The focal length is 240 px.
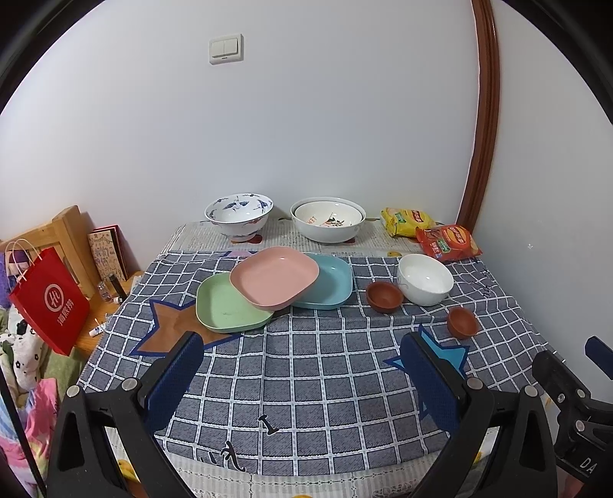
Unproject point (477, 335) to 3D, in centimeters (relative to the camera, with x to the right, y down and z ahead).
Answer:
(33.9, 13.3, 35.1)

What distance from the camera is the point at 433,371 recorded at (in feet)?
0.24

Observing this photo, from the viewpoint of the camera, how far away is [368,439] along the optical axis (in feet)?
0.76

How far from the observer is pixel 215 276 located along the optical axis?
443 mm

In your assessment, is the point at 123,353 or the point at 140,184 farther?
the point at 140,184

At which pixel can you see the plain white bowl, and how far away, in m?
(424, 278), 0.455 m

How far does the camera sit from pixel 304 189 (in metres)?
0.67

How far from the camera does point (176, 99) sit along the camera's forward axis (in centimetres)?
46.3

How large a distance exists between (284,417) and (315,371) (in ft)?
0.28

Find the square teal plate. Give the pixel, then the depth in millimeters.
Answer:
[326,282], 476 millimeters

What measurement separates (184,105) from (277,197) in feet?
1.32

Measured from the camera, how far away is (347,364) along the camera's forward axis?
33.0 centimetres

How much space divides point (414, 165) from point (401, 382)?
0.62m

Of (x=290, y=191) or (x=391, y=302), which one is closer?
(x=391, y=302)

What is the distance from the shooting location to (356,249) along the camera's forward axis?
56.3cm

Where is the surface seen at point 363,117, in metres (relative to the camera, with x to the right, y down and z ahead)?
(0.168, -0.413, 0.545)

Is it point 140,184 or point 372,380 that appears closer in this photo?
point 372,380

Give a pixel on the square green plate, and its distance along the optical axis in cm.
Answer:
[226, 307], 41.4 cm

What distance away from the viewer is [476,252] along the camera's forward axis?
20.60 inches

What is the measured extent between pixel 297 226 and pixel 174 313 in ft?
1.12
